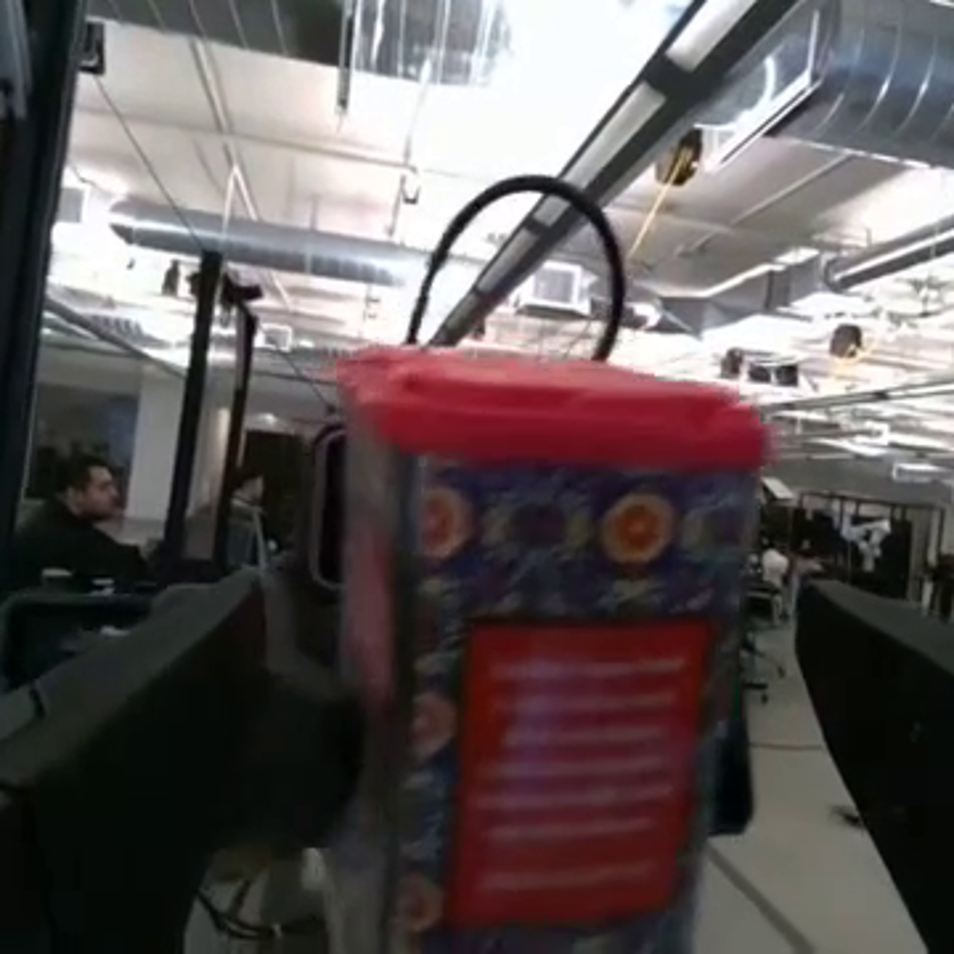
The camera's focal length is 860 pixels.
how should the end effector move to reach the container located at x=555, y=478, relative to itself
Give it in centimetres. Right: 0.0 cm / up: 2.2 cm / back: 0.7 cm
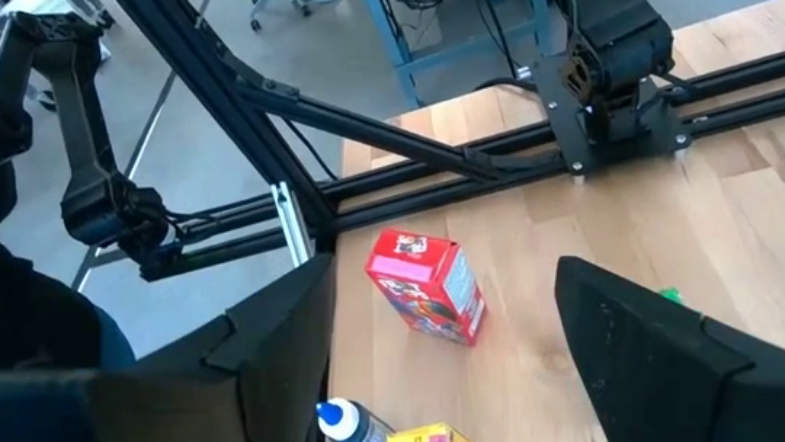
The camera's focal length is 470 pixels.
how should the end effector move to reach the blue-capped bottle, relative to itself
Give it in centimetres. Left: 5.1 cm / down: 22.9 cm / forward: 17.2 cm
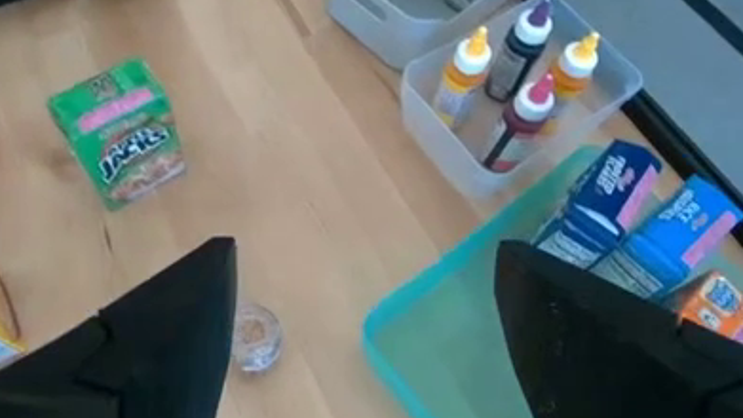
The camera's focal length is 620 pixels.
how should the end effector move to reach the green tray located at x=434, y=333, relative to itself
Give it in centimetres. Right: 8.2 cm / down: 23.8 cm / forward: 30.6 cm
